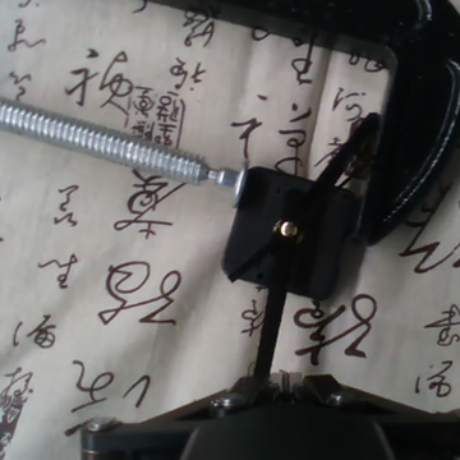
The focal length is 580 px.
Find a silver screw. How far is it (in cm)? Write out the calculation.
Location: (58, 129)
Edge pixels: (69, 148), (78, 119)
Size in pixels = √((78 - 69)² + (148 - 119)²) = 30 px
Actual size ≈ 1.4 cm
Depth = focal length · actual size / size in pixels = 580 · 1.4 / 30 = 27.1 cm
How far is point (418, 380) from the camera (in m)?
0.280
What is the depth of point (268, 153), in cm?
28.5
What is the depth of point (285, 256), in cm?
26.5
